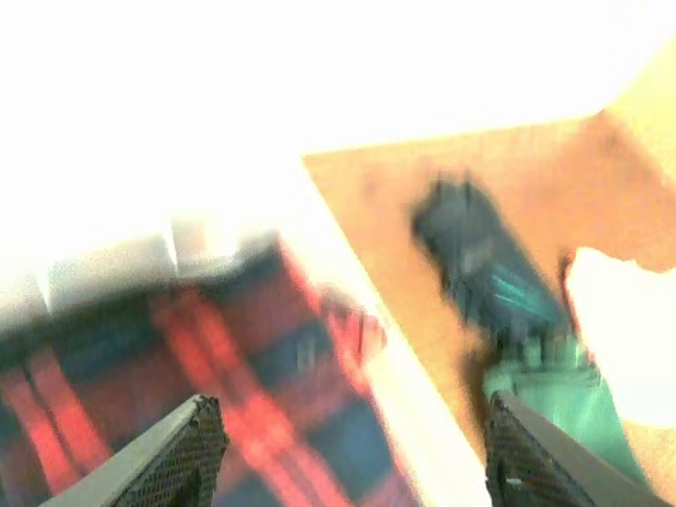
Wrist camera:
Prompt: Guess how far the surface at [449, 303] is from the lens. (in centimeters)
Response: 49.1 centimeters

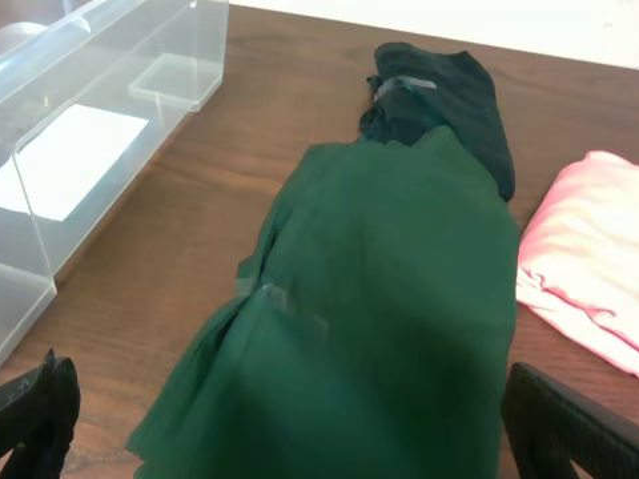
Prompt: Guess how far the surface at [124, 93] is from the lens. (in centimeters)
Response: 25.0 centimeters

